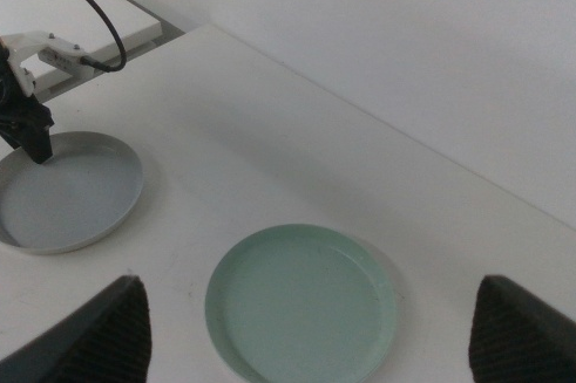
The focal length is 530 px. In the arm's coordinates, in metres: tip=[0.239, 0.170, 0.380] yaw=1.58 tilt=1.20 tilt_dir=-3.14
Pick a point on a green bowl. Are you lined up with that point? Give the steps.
Green bowl: at (302, 305)
Going straight down, the gripper lands: below the picture
Offset right in the picture ≈ 0.017 m
Offset up in the picture ≈ 0.249 m
Picture right, in the arm's axes = (cos(yaw), sin(yaw)) = (cos(1.58), sin(1.58)) = (-0.009, 1.000)
Picture up, in the arm's axes = (-sin(yaw), cos(yaw)) = (-1.000, -0.009)
Move = offset right * picture right + offset up * picture up = 0.017 * (-0.009, 1.000) + 0.249 * (-1.000, -0.009) = (-0.249, 0.015) m
New position = tip + move = (0.239, 0.170) + (-0.249, 0.015) = (-0.010, 0.185) m
Length of the move = sqrt((-0.249)^2 + 0.015^2) = 0.249 m
Lined up (within 0.02 m)? 0.249 >= 0.02, so no
